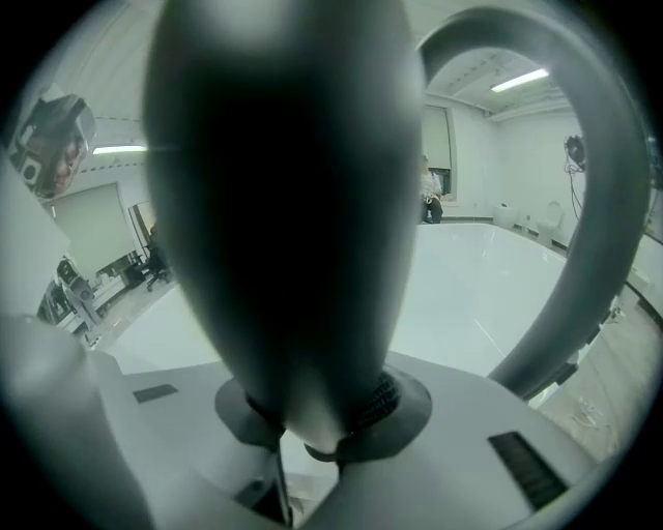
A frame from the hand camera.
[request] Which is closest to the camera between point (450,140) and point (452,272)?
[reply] Point (452,272).
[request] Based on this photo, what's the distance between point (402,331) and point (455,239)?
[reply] ~51.2 cm.
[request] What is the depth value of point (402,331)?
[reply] ~67.7 cm.
